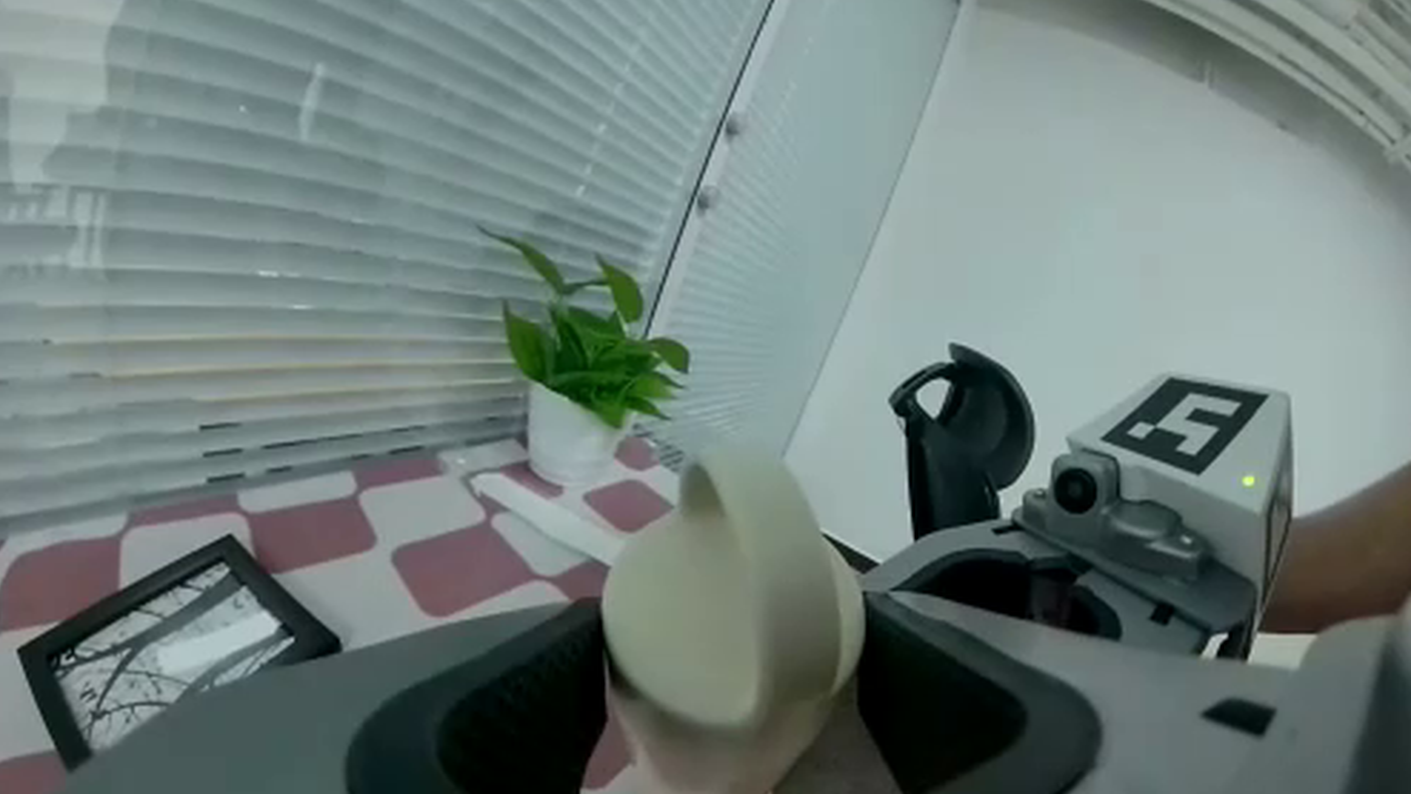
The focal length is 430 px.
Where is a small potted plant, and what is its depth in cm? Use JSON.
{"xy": [592, 372], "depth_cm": 35.8}
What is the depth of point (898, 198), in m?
1.481
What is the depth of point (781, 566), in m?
0.063
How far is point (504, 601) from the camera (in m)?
0.251
